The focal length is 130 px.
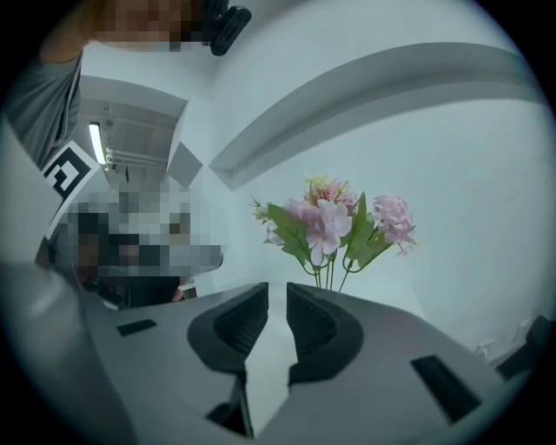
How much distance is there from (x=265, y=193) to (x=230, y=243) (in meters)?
0.358

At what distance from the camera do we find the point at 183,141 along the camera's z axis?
1.934ft

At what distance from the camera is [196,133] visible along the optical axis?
655 mm

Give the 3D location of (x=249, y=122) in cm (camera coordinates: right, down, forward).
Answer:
(-12.1, -40.9, 46.6)

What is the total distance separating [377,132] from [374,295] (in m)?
0.533

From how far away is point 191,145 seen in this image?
62.6cm

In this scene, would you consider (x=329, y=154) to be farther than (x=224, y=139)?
No

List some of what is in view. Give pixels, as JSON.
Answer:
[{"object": "flowers", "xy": [334, 226]}]

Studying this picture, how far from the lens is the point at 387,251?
32.1 centimetres

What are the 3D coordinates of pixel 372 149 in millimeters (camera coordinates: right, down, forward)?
(303, -229, 343)

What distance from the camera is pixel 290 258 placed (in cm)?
53.3

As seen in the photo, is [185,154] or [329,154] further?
[185,154]

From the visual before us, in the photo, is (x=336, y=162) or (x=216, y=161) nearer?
(x=336, y=162)

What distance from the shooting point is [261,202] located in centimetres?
63.5

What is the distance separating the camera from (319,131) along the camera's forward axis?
17.72 inches

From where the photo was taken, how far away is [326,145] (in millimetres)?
437

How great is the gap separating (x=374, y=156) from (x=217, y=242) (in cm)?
79.4

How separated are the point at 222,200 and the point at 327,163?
593 millimetres
